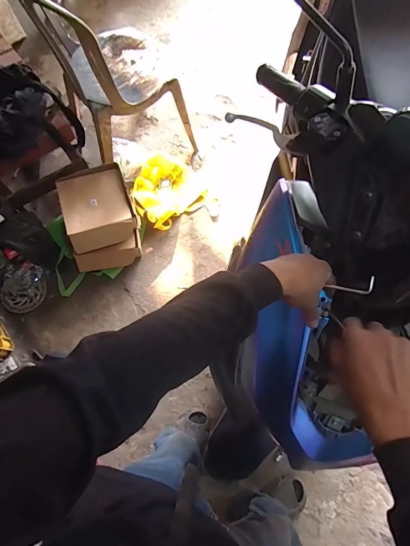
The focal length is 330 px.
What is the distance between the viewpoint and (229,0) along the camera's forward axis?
2.121m

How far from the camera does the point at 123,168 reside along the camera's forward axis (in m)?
1.502

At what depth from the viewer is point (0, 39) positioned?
4.284 ft

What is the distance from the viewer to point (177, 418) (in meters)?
1.242

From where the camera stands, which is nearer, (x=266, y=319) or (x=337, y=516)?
(x=266, y=319)

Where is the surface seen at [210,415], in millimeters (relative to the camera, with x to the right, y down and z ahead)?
(20, 538, 1237)

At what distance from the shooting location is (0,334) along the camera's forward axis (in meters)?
1.148

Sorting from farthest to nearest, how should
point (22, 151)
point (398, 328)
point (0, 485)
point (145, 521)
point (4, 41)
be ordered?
point (4, 41) > point (22, 151) > point (398, 328) > point (145, 521) > point (0, 485)

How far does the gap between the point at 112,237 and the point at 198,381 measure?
0.664 metres

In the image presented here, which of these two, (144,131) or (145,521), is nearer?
(145,521)

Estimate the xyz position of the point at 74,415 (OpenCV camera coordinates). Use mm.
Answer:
(-98, 107, 245)

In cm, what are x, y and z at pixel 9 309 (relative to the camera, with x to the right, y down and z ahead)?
(-78.8, 14.9, 131.9)

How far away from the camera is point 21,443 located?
0.725ft

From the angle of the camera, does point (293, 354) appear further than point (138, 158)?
No

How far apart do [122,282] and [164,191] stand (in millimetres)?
480

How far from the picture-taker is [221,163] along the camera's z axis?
5.375 ft

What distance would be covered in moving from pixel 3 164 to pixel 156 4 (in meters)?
1.619

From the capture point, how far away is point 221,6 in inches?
82.99

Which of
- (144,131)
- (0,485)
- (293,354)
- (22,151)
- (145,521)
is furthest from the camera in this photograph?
(144,131)

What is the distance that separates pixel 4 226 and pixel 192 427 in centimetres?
104.3

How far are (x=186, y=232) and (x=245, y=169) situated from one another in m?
0.453

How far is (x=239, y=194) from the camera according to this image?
156.9cm

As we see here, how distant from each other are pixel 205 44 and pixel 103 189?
1.289m
